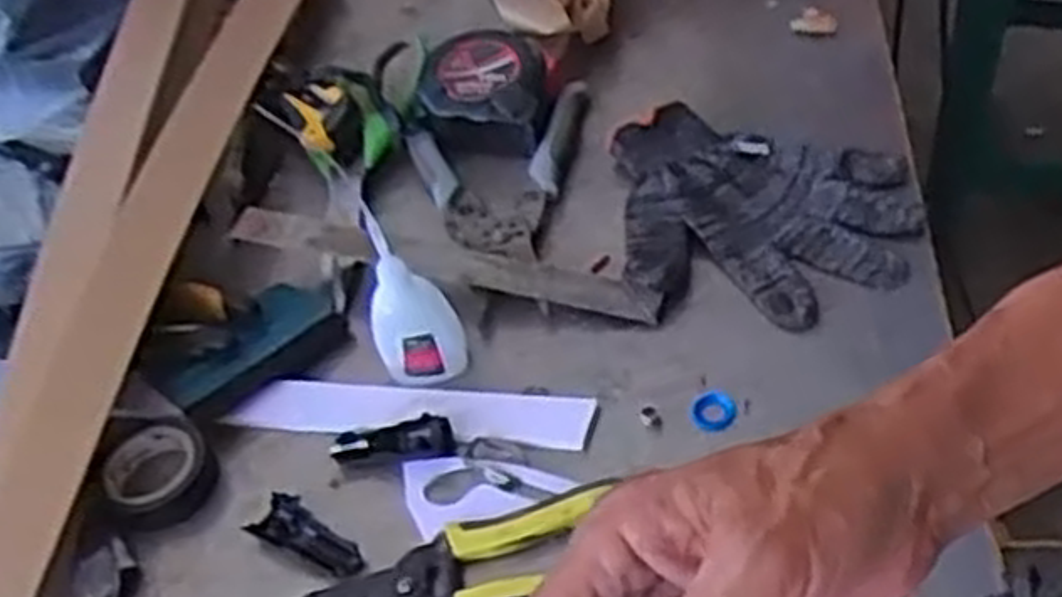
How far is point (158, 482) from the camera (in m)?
0.63
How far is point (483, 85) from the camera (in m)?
0.77
